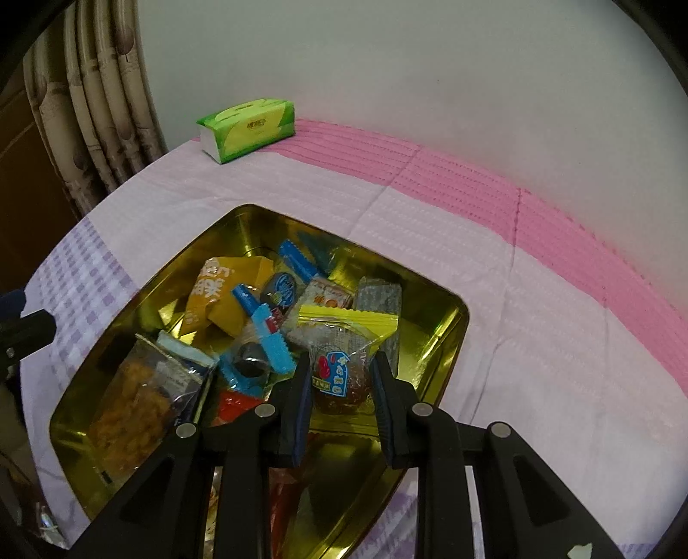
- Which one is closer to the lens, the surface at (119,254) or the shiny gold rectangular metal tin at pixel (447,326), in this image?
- The shiny gold rectangular metal tin at pixel (447,326)
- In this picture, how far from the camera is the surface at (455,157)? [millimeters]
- 332 mm
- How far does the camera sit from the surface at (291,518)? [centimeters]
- 10.3 cm
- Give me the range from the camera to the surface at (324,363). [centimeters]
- 9.8 cm
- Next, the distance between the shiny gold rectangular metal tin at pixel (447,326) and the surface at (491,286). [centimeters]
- 8.6 cm
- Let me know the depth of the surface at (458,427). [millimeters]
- 65 mm
